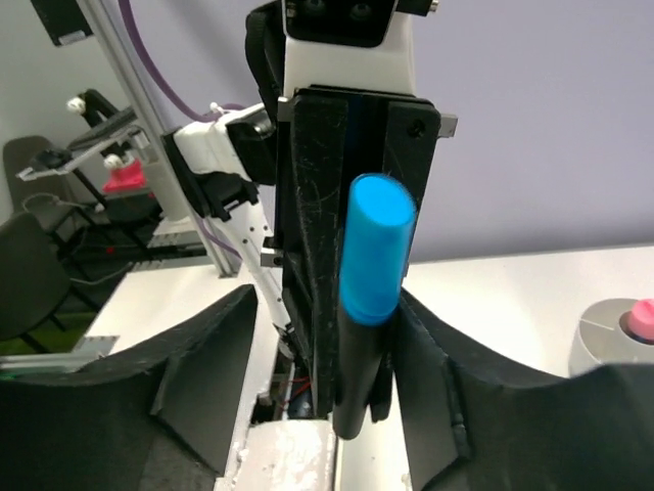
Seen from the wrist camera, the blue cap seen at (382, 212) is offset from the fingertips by 1.7 cm right.
